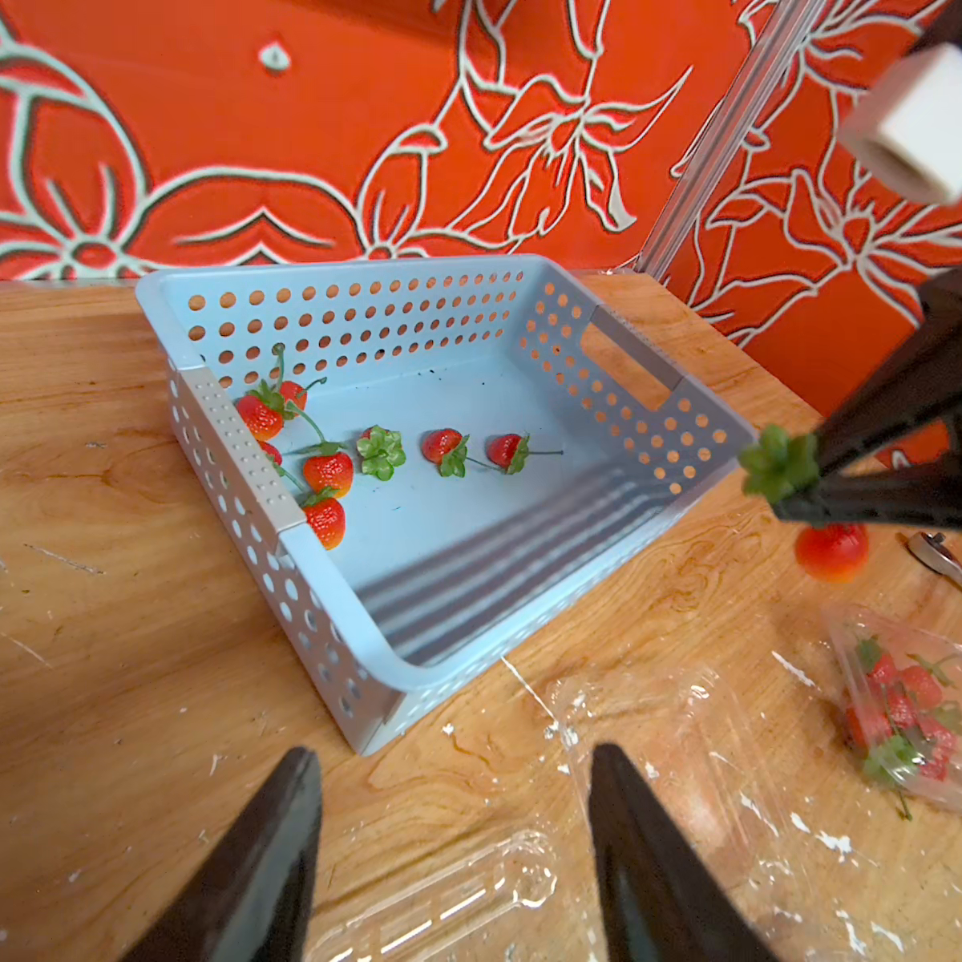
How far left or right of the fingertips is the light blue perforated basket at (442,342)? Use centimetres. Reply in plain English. It comes to 0.8 cm left.
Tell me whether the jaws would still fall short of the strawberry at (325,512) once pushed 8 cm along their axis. Yes.
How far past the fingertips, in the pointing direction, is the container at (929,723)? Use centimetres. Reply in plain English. 13.4 cm from the fingertips.
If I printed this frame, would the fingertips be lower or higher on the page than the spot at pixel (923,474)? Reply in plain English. The fingertips are lower in the frame.
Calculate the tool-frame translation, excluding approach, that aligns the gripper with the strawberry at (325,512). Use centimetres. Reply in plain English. Shift 6.3 cm left and 5.1 cm down.
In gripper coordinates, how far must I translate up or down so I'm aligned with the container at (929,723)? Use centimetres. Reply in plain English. Move the gripper 15.5 cm down.
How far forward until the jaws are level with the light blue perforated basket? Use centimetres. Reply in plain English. Estimated 32.3 cm.
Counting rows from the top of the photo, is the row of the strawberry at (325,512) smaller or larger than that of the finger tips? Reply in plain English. The row number is smaller for the strawberry at (325,512).
